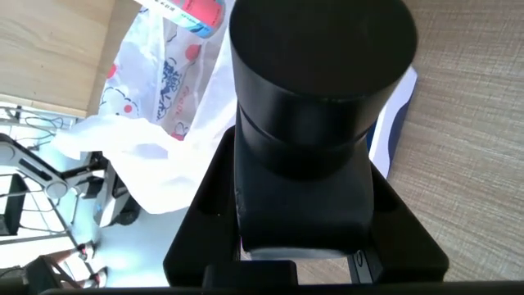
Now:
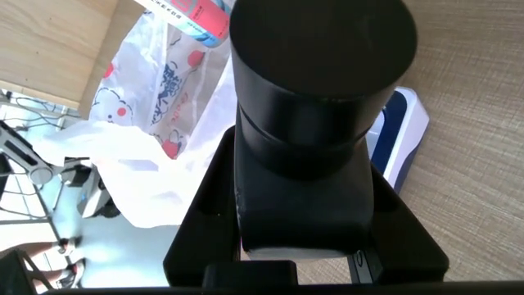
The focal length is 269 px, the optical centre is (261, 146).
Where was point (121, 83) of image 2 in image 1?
[125, 82]
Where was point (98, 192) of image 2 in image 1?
[112, 200]
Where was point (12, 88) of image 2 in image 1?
[22, 102]
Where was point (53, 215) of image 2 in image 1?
[72, 229]
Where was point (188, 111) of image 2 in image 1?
[191, 103]
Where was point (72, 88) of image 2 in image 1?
[78, 98]
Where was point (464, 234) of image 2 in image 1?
[460, 179]
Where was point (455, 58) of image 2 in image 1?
[437, 15]
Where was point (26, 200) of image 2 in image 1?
[44, 216]
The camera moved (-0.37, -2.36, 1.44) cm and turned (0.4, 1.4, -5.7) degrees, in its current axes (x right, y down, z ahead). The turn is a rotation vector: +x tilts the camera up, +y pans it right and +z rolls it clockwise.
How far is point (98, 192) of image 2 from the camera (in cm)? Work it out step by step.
In image 1: (112, 200)
Lens distortion: small
With the camera's turn undone = (112, 200) rotated by (-0.4, -1.4, 5.7) degrees = (98, 187)
Disparity in y = 187 - 192 = -5 px, too small to triangulate
Depth by eye ≈ 149.1 cm
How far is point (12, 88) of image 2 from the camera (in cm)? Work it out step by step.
In image 1: (22, 102)
Lens distortion: small
With the camera's turn undone = (22, 102) rotated by (-0.4, -1.4, 5.7) degrees = (16, 79)
Disparity in y = 79 - 88 = -9 px, too small to triangulate
Depth by eye ≈ 58.6 cm
